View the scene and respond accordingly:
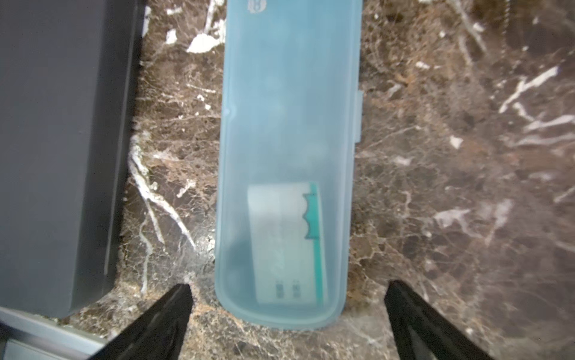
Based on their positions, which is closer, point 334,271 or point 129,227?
point 334,271

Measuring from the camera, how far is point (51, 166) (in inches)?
4.38

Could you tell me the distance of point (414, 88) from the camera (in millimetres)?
123

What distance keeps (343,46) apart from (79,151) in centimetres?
15.3

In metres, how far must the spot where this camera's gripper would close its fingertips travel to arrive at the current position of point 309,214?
0.039

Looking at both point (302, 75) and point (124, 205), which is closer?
point (302, 75)

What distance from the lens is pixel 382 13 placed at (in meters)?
0.124

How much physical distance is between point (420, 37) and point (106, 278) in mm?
242

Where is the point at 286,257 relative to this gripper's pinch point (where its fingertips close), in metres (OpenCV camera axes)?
(0.000, -0.011, 0.015)

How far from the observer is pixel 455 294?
12.1 cm

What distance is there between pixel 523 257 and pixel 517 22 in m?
0.129

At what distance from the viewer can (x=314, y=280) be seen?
110 millimetres

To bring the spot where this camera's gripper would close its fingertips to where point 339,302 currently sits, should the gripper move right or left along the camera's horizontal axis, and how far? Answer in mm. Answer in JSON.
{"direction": "right", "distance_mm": 30}

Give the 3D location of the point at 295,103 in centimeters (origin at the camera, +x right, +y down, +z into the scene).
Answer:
(0.6, -3.9, 10.9)

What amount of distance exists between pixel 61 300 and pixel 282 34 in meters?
0.183

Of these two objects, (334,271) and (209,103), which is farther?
(209,103)

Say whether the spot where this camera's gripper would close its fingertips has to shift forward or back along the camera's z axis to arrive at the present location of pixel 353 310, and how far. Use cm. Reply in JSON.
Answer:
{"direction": "forward", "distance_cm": 3.0}

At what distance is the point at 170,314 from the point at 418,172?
5.69 inches

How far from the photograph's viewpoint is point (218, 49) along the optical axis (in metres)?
0.131

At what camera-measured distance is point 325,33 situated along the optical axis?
0.107 m

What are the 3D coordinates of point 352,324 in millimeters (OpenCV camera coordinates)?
(42, 83, 125)

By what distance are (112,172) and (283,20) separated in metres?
0.131

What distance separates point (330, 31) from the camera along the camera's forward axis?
0.353 feet

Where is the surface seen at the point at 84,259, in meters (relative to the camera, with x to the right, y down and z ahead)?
(-0.115, 0.042, 0.115)

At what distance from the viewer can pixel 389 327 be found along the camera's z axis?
124 millimetres
